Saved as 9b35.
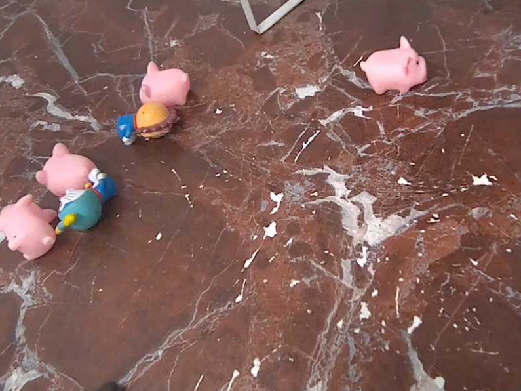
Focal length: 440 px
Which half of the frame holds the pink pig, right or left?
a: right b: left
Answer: a: right
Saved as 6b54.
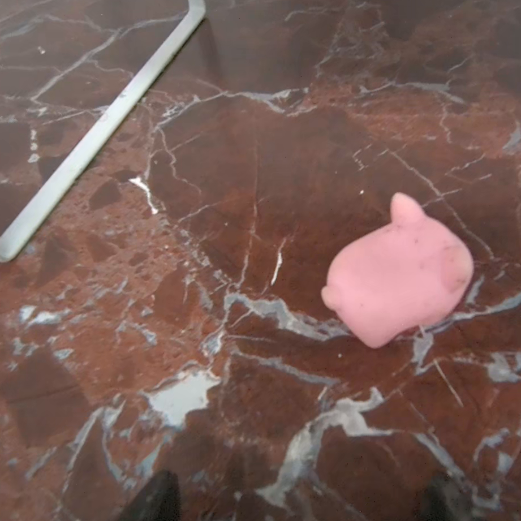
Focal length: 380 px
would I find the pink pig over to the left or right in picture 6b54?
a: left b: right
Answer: b: right
